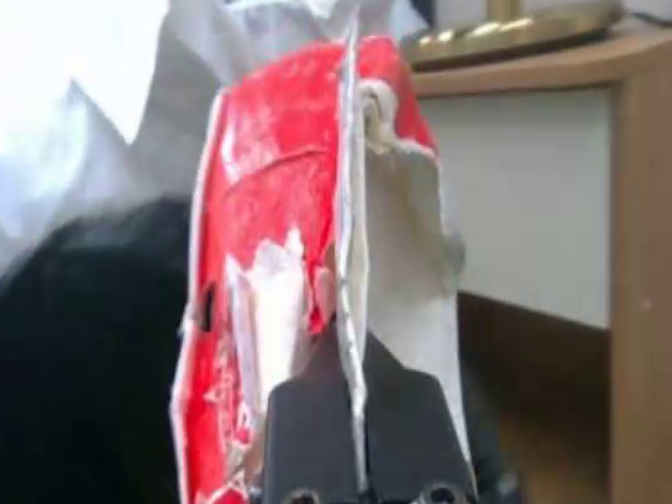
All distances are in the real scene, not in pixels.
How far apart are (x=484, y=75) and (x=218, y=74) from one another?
0.257 metres

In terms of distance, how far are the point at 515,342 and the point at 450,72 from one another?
51.2 centimetres

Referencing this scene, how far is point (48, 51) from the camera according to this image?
2.004 ft

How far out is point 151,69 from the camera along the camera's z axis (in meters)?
0.546

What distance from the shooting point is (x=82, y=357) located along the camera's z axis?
25.7 centimetres

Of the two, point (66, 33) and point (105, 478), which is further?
point (66, 33)

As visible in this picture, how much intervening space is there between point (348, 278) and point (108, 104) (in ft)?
1.680

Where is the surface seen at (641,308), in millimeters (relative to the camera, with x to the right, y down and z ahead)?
(252, 36, 515)

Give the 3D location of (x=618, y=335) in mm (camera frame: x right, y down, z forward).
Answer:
(228, 51, 502)

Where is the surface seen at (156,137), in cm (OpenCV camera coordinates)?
(-19.2, -9.1, 64.0)

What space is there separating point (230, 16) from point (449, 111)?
0.240m

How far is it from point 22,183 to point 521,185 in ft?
1.533

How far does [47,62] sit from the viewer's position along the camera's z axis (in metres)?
0.608

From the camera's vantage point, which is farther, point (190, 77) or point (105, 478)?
point (190, 77)

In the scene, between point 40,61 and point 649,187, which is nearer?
point 649,187

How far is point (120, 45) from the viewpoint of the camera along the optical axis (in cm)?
56.9

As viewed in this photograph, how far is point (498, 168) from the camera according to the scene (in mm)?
552

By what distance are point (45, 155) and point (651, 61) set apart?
54.1 cm

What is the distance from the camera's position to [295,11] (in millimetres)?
846

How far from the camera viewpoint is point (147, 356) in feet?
0.866

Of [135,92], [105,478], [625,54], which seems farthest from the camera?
[135,92]

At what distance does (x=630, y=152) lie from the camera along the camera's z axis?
18.82 inches

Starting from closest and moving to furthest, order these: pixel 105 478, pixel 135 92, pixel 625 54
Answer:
pixel 105 478 → pixel 625 54 → pixel 135 92
